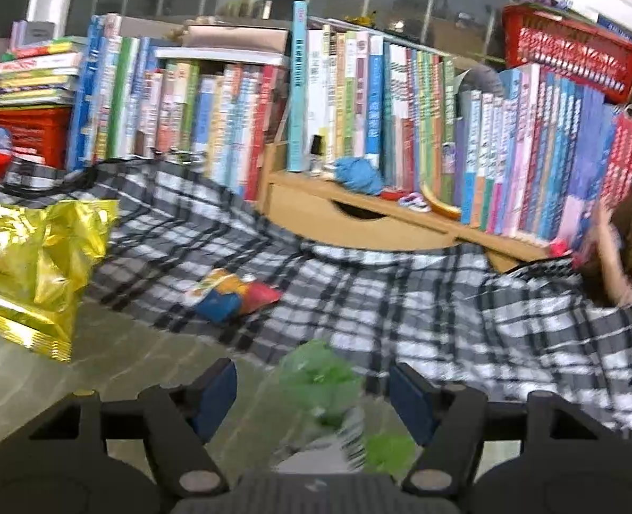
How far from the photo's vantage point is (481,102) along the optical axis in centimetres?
43.3

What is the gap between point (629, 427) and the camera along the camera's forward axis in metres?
0.26

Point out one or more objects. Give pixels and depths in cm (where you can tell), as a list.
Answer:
- small snack packet (237,297): 32.9 cm
- blurred green wrapper (322,385)

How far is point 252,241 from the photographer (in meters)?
0.51

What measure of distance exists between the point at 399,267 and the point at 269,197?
19.3 centimetres

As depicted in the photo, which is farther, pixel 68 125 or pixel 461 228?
pixel 68 125

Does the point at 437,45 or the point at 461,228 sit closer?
the point at 461,228

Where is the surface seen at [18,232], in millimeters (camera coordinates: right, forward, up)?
(-208, 220, 20)

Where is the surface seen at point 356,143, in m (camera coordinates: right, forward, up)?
(0.057, 0.535, 0.158)

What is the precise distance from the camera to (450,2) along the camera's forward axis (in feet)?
2.01

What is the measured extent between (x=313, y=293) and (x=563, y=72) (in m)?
0.45

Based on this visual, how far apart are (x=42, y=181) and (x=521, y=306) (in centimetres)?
71.8

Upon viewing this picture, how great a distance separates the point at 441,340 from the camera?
0.38m

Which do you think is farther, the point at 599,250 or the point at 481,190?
the point at 481,190

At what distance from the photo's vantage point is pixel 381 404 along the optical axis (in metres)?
0.27

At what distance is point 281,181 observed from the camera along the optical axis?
516mm

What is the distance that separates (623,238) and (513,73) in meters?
0.24

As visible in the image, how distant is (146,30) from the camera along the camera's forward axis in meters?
0.54
